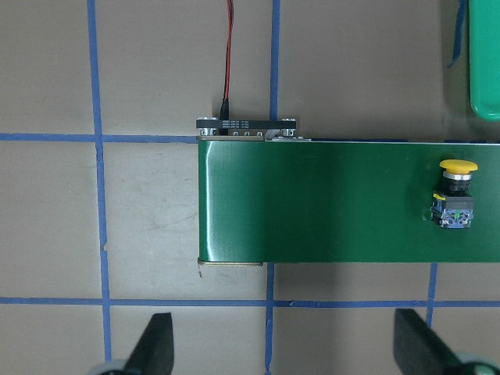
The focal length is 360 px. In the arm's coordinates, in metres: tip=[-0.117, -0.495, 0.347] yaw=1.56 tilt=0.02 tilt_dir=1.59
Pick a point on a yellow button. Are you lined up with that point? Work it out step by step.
Yellow button: pixel (457, 167)
Spot straight below the gripper: (258, 210)
Gap right in the picture ≈ 0.233 m
Gap up in the picture ≈ 0.047 m
Picture right, in the arm's axes = (cos(yaw), sin(yaw)) = (cos(1.56), sin(1.56)) = (0.011, 1.000)
Picture up, in the arm's axes = (-sin(yaw), cos(yaw)) = (-1.000, 0.011)
Move = gap right × picture right + gap up × picture up = 0.233 × (0.011, 1.000) + 0.047 × (-1.000, 0.011) = (-0.044, 0.234) m
Target = tip + move = (-0.117, -0.495) + (-0.044, 0.234) = (-0.161, -0.261) m
Length of the move = √((-0.044)² + 0.234²) = 0.238 m
Lined up (within 0.02 m)? 0.238 ≥ 0.02, so no
